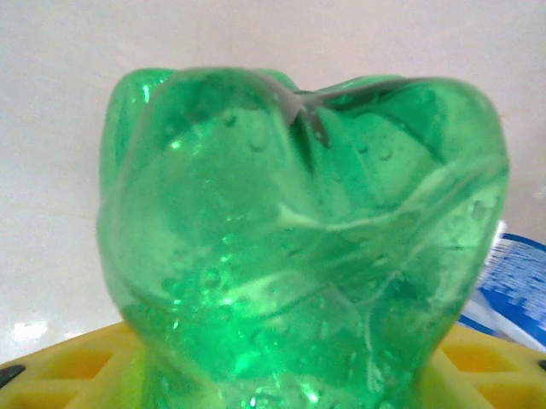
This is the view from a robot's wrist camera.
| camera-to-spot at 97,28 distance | 0.126 m |
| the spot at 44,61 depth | 0.123 m |
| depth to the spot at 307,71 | 0.153 m |
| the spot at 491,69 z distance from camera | 0.183 m |
